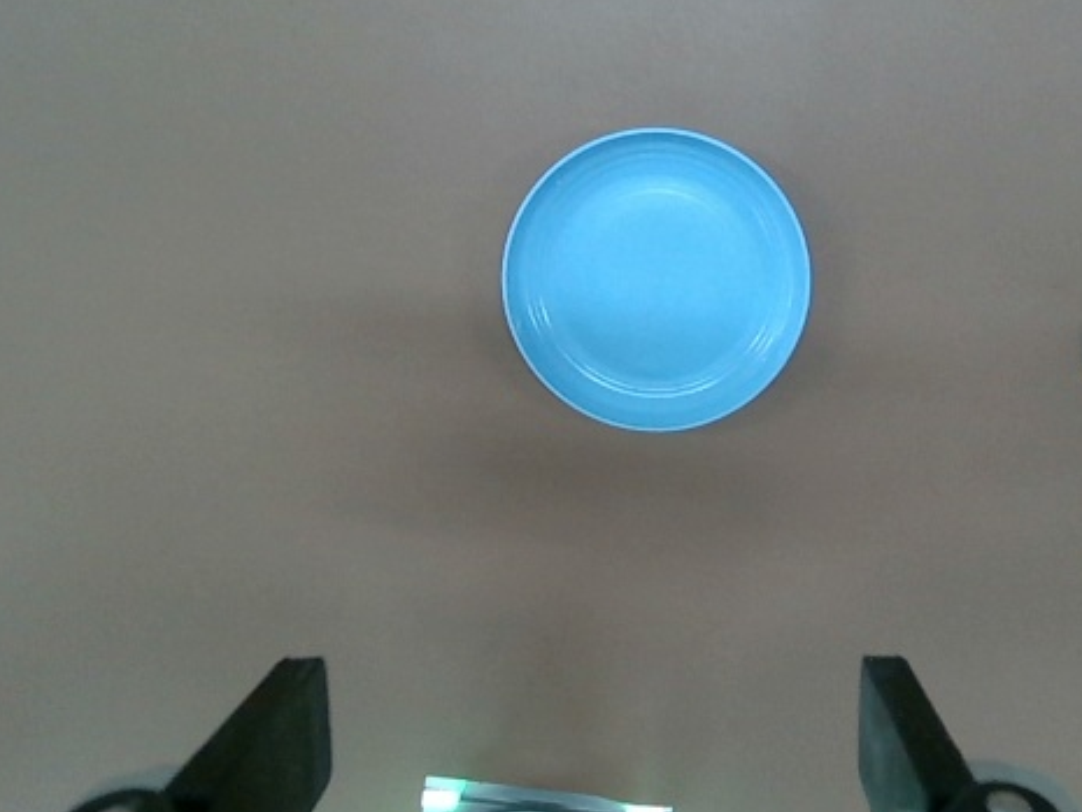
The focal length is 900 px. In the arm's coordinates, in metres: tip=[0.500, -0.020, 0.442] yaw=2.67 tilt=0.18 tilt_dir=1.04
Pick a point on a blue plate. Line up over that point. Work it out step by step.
Blue plate: at (655, 261)
Going straight down, the gripper lands at: (644, 250)
Gap right in the picture ≈ 0.006 m
Gap up in the picture ≈ -0.007 m
Picture right, in the arm's axes = (cos(yaw), sin(yaw)) = (cos(2.67), sin(2.67)) = (-0.891, 0.454)
Picture up, in the arm's axes = (-sin(yaw), cos(yaw)) = (-0.454, -0.891)
Move = gap right × picture right + gap up × picture up = 0.006 × (-0.891, 0.454) + (-0.007) × (-0.454, -0.891) = (-0.002, 0.009) m
New position = tip + move = (0.500, -0.020) + (-0.002, 0.009) = (0.498, -0.011) m
Distance to move = √((-0.002)² + 0.009²) = 0.009 m
Lined up before the move (within 0.02 m)? 0.009 < 0.02, so yes
